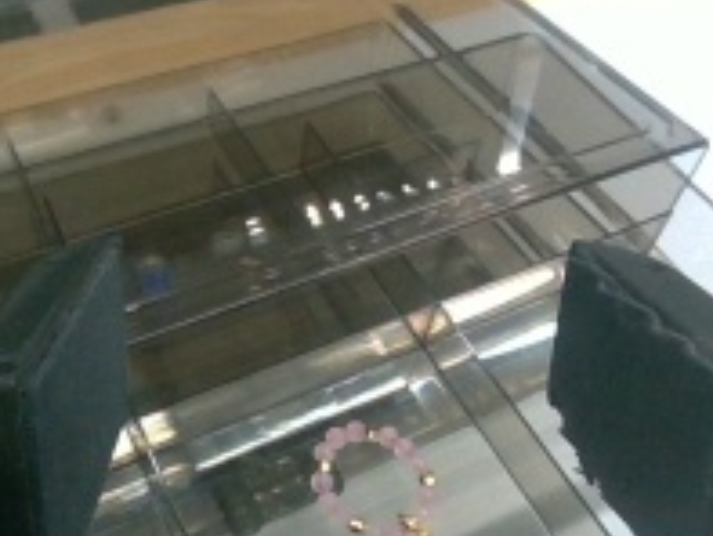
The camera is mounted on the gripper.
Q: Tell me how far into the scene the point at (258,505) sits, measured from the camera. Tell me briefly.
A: Approximately 0.222 metres.
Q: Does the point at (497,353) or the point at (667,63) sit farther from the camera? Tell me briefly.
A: I'd go with the point at (667,63).
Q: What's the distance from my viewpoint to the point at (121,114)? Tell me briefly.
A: Its depth is about 0.266 metres.
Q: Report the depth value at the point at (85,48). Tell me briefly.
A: The camera is 0.245 metres from the point at (85,48).
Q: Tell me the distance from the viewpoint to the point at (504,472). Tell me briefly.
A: It's 0.254 metres away.
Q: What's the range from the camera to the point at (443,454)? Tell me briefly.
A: Roughly 0.256 metres from the viewpoint.
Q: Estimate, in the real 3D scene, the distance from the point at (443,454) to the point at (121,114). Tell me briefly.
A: roughly 0.157 metres
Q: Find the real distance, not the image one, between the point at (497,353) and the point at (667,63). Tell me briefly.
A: Around 0.250 metres, point to point.
